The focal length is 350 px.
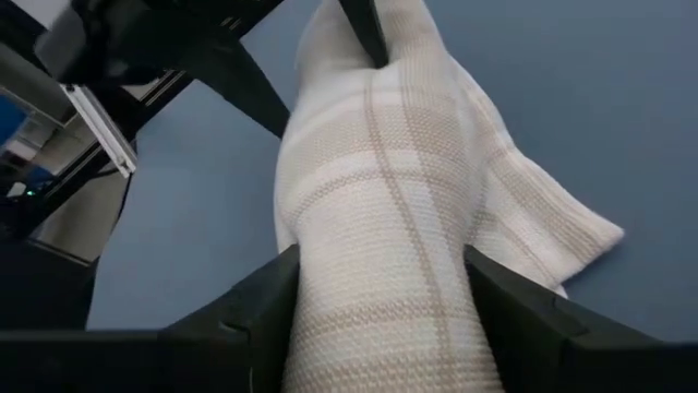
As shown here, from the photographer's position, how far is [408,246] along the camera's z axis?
89 millimetres

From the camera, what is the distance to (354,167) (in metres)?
0.11

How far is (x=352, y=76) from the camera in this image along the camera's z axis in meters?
0.14

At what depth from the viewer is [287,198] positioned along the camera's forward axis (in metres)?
0.11

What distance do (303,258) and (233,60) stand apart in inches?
3.81

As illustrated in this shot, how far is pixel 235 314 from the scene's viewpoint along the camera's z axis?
6.4cm

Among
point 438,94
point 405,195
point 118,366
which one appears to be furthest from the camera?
point 438,94

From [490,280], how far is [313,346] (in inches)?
1.72

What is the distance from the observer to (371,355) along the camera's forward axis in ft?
0.25

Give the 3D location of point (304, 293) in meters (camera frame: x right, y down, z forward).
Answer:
(-0.011, 0.023, 0.087)

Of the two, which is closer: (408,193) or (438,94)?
(408,193)

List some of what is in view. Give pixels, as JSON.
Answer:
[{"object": "cloth", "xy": [578, 234]}]

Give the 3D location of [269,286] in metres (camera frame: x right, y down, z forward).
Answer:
(-0.017, 0.019, 0.076)

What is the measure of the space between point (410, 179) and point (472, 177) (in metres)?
0.03

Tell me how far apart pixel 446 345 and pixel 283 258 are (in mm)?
44

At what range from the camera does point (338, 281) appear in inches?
3.37

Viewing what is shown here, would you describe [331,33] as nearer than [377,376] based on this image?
No

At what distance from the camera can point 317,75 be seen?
14.9cm
